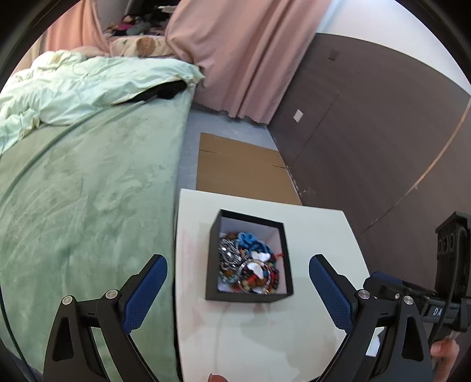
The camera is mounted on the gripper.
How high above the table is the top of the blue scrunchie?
3.2 cm
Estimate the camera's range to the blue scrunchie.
26.5 cm
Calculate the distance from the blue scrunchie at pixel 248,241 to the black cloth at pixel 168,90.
60.4 cm
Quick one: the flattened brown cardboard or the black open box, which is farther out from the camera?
The flattened brown cardboard
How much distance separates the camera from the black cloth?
53.5 cm
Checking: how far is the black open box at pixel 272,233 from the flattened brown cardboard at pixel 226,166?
90.5 cm
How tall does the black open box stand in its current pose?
5.8 cm
